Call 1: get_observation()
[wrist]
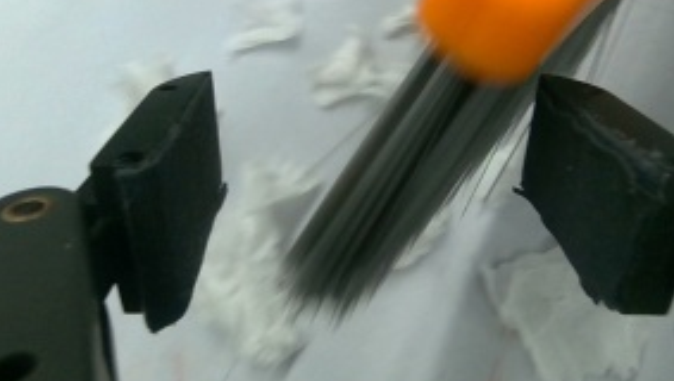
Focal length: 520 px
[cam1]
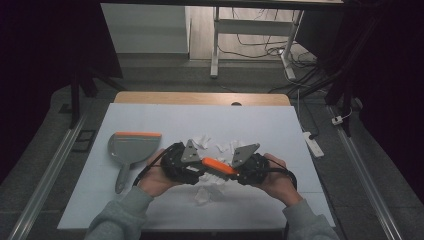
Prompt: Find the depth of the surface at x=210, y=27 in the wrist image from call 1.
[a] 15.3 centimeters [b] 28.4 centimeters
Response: b

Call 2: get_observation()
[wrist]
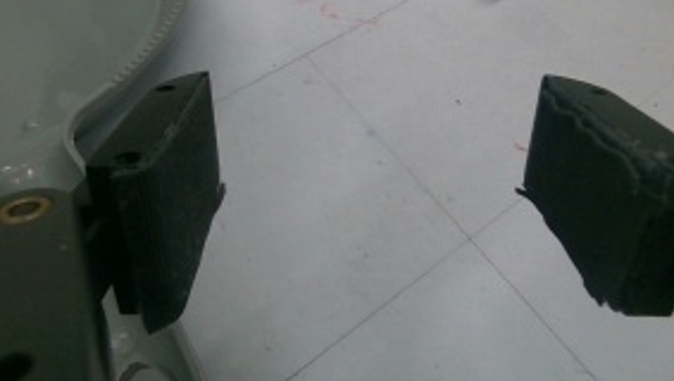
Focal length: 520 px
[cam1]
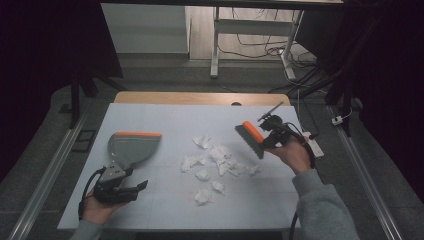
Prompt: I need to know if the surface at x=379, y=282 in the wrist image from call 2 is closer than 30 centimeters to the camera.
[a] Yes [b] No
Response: a

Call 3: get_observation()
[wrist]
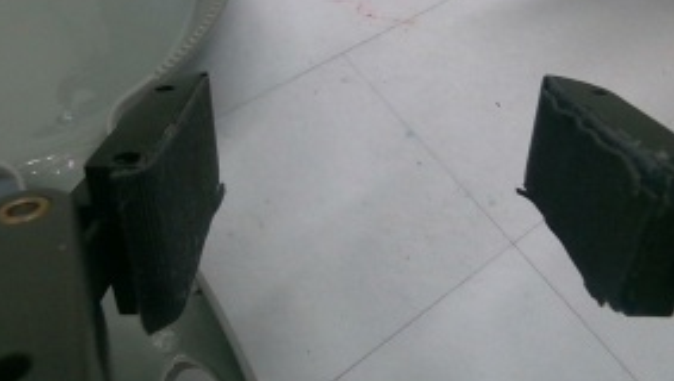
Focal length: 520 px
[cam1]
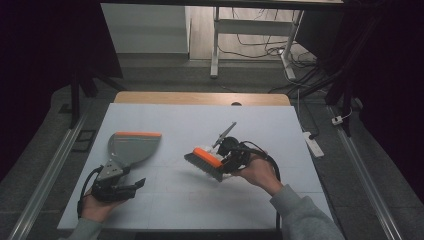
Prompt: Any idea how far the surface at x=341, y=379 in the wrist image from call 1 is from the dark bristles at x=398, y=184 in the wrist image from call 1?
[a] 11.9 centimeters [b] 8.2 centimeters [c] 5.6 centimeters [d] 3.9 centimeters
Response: a

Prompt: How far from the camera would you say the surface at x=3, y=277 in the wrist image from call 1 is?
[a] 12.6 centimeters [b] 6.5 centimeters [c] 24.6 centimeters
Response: b

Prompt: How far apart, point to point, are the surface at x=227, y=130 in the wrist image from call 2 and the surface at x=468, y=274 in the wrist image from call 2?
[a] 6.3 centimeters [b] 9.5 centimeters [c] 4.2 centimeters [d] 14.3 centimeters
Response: b

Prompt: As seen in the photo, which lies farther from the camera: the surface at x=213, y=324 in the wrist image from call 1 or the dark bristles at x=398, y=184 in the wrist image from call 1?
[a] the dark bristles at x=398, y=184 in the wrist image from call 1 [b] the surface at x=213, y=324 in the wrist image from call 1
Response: b

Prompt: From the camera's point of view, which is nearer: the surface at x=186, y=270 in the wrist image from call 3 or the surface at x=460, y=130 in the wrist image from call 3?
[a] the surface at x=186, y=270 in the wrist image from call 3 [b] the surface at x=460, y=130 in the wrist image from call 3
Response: a

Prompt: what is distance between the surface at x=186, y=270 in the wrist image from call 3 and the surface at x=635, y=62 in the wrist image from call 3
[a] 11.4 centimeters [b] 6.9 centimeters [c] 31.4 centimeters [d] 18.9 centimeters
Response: d

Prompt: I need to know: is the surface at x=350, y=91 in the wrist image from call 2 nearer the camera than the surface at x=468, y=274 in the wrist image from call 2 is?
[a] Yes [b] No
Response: b

